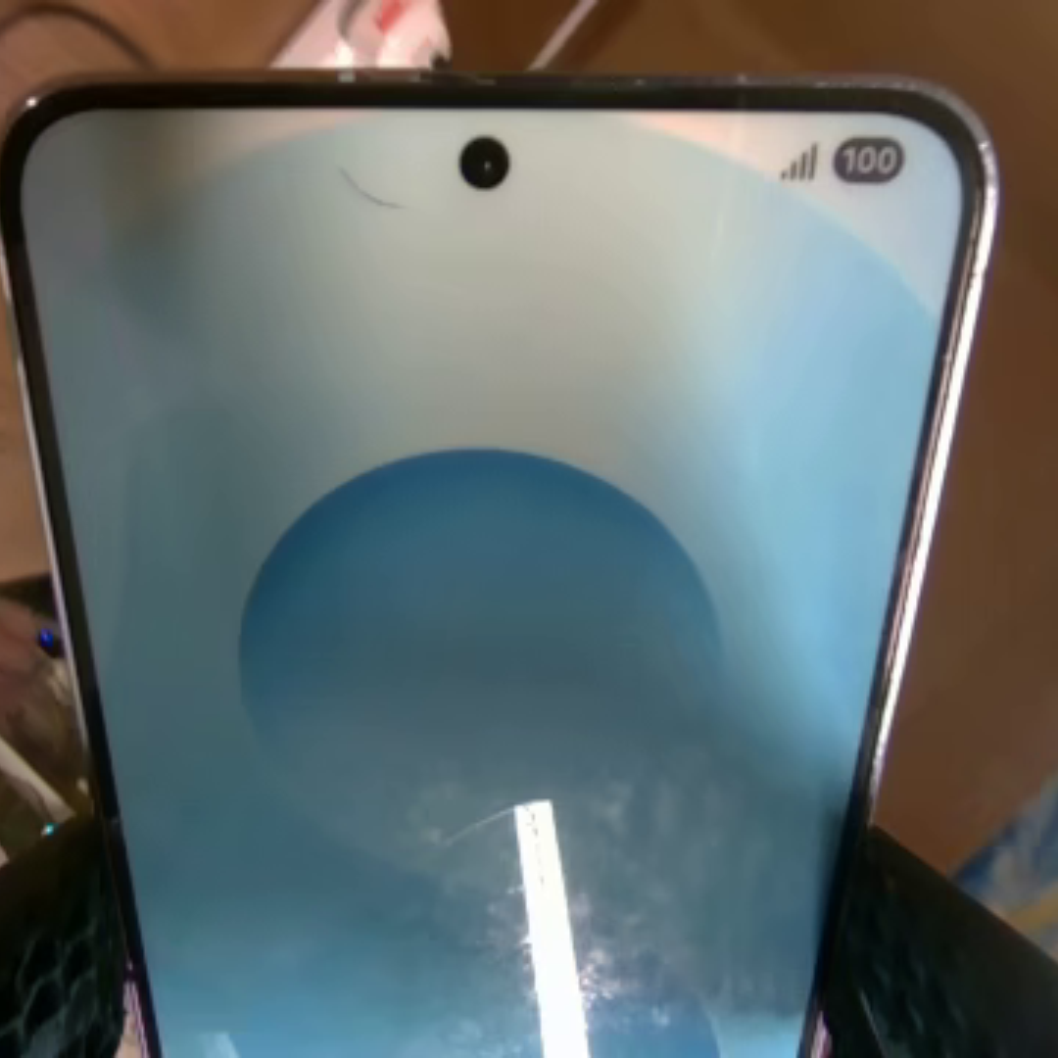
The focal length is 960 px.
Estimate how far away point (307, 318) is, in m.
0.072
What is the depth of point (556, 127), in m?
0.067
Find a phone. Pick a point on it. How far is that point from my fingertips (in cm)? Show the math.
Where the fingertips would meet: pixel (468, 868), depth ~ 9.5 cm
Phone: pixel (492, 348), depth ~ 7.3 cm
Forward = object depth - fingertip depth = 7.3 - 9.5 = -2.2 cm
Right of the fingertips ~ 0.2 cm
Down from the fingertips ~ -4.8 cm
Straight-line distance = sqrt(forward**2 + right**2 + down**2) = sqrt((-2.2)**2 + 0.2**2 + (-4.8)**2) = 5.3 cm
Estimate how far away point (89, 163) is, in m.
0.068
